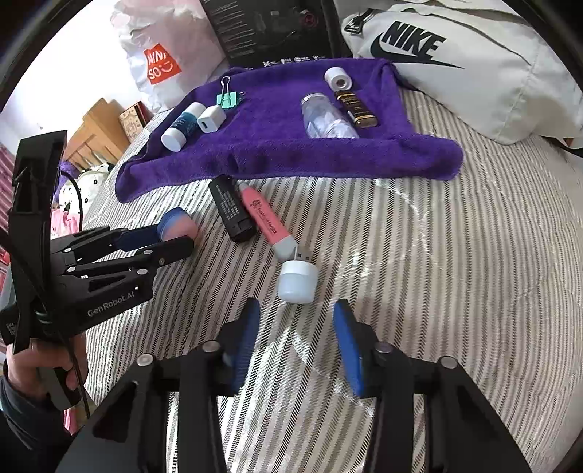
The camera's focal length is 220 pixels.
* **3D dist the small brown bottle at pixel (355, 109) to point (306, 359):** 0.232 metres
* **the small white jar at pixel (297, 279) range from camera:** 0.129 metres
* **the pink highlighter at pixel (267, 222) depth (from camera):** 0.162 metres
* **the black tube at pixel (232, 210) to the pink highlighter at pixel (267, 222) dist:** 0.036 metres
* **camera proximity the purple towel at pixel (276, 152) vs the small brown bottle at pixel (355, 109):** the purple towel
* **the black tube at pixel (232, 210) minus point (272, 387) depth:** 0.055 metres
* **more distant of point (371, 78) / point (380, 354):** point (371, 78)
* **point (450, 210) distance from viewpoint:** 0.143 metres
